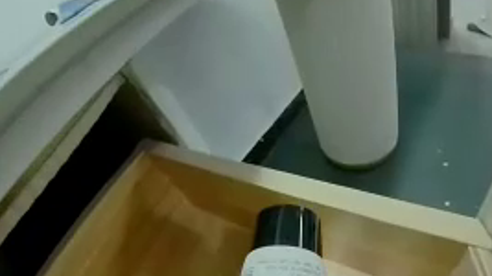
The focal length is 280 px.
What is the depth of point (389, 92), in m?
0.76
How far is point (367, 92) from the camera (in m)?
0.72
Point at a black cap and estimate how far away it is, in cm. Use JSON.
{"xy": [281, 225], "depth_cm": 11.4}
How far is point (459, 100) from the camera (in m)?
1.00
